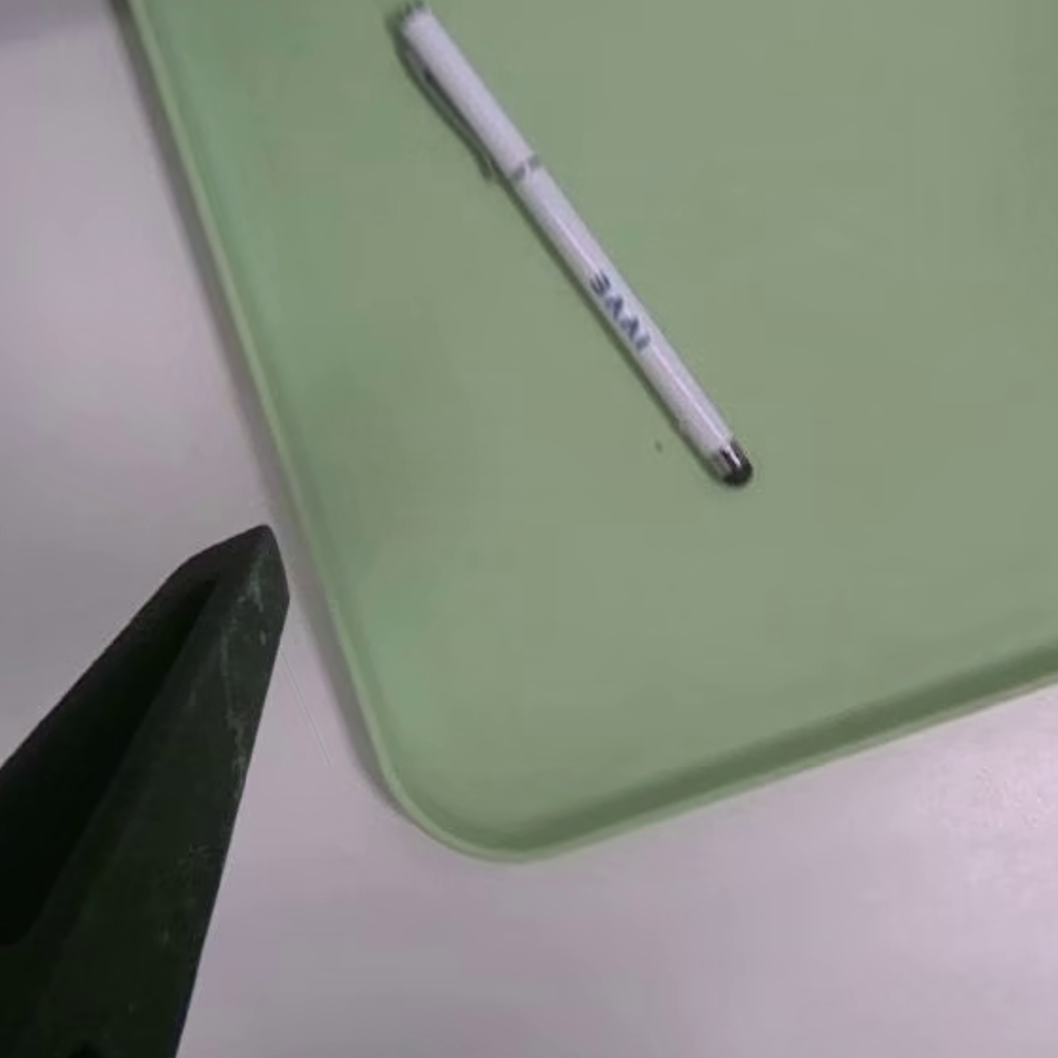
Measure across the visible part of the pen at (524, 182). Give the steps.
Physical size ~ 14.0 cm
Endpoints: (400, 12), (745, 484)
Size in pixels = sqrt((745 - 400)**2 + (484 - 12)**2) = 585 px
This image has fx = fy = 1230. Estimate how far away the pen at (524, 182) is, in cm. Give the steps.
Distance = focal length * physical size / size in pixels = 1230 * 14.0 / 585 = 29.4 cm
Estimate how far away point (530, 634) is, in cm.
30.3
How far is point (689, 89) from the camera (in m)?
0.306
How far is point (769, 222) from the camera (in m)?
0.309
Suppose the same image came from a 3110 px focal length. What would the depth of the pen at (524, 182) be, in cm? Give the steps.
Distance = focal length * physical size / size in pixels = 3110 * 14.0 / 585 = 74.4 cm
